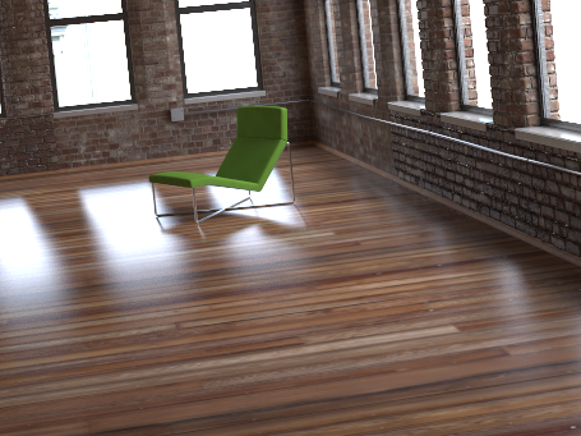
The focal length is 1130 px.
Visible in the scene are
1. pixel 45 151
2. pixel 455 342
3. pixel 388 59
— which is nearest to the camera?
pixel 455 342

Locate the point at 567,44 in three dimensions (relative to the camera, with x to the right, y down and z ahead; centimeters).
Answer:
(159, -99, 643)

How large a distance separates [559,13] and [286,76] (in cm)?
685

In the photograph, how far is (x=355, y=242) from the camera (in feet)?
24.5

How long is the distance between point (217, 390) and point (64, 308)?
1913mm

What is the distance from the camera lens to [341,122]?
463 inches

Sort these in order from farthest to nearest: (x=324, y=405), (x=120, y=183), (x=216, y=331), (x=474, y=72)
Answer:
(x=120, y=183) > (x=474, y=72) > (x=216, y=331) > (x=324, y=405)

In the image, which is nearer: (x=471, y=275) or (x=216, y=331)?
(x=216, y=331)

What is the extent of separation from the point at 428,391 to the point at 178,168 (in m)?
8.02

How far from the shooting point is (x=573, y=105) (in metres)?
6.48

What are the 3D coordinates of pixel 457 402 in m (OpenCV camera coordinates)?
(0.63, 0.68, 4.37)

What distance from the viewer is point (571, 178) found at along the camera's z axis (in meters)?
6.24

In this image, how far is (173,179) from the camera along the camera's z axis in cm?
881

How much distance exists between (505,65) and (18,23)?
7112mm

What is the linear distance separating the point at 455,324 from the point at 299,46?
26.6 ft

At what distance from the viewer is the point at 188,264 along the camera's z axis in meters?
7.27

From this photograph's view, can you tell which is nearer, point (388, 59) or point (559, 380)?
point (559, 380)

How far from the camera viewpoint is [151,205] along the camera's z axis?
983cm

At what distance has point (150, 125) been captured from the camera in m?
12.9

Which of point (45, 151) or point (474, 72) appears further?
point (45, 151)

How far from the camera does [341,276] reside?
6.54 m

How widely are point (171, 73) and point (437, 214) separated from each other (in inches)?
218

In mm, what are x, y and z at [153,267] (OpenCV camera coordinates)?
(-867, 311, 7254)
